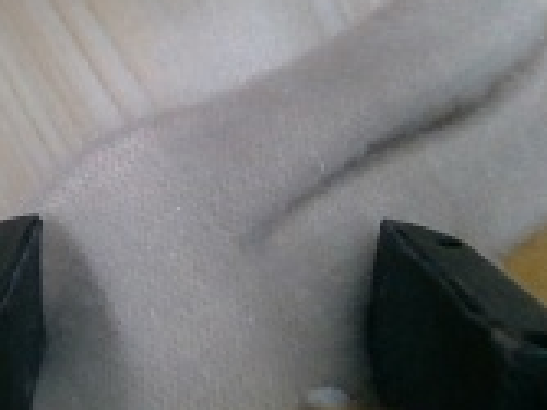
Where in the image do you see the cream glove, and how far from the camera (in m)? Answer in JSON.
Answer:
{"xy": [214, 270], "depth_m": 0.099}

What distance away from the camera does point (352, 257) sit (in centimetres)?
10.6

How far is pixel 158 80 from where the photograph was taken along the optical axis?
0.440ft

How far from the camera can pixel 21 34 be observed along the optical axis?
0.128 metres

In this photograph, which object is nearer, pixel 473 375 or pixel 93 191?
pixel 473 375

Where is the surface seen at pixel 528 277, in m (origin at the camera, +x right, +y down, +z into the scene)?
(0.036, 0.011, 0.112)

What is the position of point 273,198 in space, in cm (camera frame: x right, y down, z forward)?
(0.0, -0.1, 10.3)

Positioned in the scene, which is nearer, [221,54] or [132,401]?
[132,401]

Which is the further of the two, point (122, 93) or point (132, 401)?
point (122, 93)

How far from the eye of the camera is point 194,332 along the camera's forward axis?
0.318 ft

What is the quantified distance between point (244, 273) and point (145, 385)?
2.0 cm

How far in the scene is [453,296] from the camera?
83mm

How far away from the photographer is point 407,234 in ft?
0.320

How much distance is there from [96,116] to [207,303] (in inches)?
1.97

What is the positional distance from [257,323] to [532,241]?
0.044m

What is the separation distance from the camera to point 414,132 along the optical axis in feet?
0.393

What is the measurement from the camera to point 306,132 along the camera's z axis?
106 mm

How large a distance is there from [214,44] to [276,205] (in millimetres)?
48
